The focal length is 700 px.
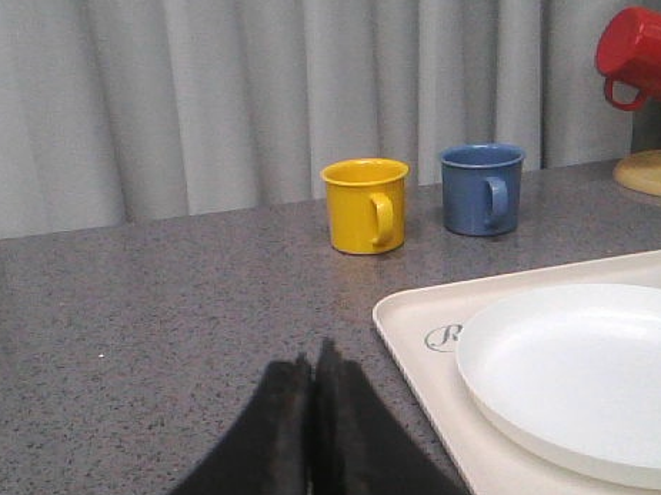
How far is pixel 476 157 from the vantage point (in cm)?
67.6

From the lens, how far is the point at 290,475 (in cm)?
8.1

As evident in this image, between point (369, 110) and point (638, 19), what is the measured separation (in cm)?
27.9

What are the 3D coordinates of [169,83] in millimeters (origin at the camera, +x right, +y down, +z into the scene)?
(-169, -172, 734)

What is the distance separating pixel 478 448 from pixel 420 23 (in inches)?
20.53

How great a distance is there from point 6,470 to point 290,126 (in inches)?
19.37

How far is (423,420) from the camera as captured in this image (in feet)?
1.284

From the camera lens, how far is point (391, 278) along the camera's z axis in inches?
22.62

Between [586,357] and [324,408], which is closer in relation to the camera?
[324,408]

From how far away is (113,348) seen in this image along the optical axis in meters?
0.496

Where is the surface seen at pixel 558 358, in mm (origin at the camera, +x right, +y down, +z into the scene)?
(141, 69, 435)

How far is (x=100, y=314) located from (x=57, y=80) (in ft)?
0.918

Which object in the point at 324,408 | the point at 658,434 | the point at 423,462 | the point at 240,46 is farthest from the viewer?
the point at 240,46

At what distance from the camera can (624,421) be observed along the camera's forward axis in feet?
1.228

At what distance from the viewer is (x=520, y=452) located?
1.174 ft

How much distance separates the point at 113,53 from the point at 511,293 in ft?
1.536

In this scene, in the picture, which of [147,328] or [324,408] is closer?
[324,408]

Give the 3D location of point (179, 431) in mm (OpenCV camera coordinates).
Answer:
(-86, 105, 397)

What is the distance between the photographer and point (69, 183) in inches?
28.96

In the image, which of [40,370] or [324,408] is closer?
[324,408]

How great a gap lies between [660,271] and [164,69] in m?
0.506

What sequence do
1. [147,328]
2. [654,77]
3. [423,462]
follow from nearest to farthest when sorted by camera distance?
1. [423,462]
2. [147,328]
3. [654,77]

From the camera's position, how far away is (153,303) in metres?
0.564
